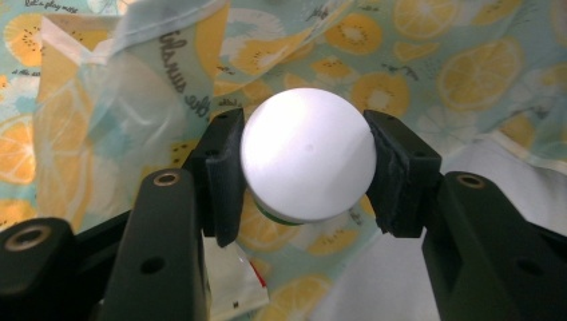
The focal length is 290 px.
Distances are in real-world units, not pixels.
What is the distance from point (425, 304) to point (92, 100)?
205 millimetres

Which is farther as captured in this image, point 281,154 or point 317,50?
point 317,50

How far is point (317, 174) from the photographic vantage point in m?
0.076

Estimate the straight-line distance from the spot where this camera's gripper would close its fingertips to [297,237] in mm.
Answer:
95

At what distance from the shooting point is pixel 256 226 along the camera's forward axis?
18.5 cm

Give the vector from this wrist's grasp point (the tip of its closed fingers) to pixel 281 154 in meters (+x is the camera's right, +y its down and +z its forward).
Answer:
(-0.005, 0.003, -0.031)

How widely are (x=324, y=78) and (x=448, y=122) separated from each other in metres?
0.093

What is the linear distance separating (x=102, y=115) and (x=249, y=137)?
5.7cm

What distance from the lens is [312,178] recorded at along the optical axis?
2.97 inches

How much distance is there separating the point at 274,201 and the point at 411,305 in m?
0.154

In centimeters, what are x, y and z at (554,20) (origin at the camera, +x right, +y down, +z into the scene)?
(16.4, -8.5, 17.6)

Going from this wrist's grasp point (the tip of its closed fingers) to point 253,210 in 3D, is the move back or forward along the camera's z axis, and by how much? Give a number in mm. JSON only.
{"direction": "forward", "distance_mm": 82}

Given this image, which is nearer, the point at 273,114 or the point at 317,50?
the point at 273,114

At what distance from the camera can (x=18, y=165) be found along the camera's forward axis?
184mm

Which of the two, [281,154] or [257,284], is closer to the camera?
[281,154]

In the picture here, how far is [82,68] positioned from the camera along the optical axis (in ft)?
0.315

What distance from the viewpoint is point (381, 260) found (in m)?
0.186

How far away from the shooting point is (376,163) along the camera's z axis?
87 mm

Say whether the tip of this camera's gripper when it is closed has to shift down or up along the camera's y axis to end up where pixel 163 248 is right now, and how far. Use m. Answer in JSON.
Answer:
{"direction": "down", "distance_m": 0.021}

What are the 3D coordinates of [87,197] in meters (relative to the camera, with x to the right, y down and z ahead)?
(-0.074, 0.014, 0.109)

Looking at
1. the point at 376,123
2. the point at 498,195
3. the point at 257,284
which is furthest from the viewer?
the point at 257,284

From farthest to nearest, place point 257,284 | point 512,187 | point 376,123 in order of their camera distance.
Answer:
point 512,187 → point 257,284 → point 376,123

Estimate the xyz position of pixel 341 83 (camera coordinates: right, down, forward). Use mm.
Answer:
(44, -59, 220)

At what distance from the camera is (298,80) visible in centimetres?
21.7

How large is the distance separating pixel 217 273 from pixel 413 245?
127mm

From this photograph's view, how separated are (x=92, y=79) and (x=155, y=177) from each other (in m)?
0.048

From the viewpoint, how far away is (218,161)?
2.85 inches
